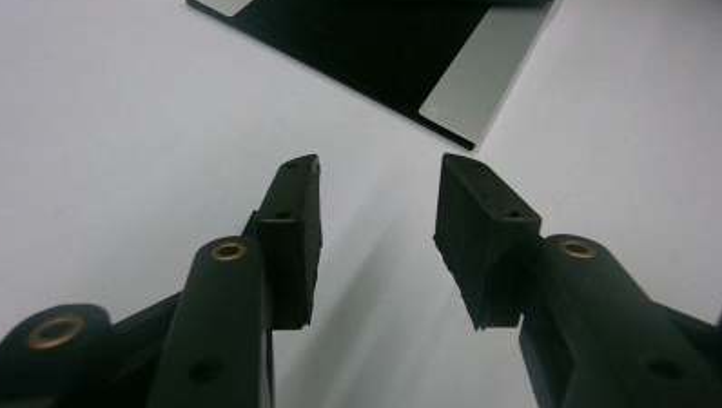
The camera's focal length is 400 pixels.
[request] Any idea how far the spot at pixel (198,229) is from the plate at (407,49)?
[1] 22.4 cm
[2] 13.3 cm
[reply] [2] 13.3 cm
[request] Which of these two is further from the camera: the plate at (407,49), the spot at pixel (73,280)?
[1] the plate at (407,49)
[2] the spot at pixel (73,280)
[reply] [1] the plate at (407,49)
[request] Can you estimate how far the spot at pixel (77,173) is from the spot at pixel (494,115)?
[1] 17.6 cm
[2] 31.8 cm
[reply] [1] 17.6 cm
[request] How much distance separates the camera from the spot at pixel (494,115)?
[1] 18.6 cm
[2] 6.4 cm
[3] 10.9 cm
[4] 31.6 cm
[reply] [1] 18.6 cm
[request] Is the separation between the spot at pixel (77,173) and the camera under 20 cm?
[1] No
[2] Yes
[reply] [2] Yes
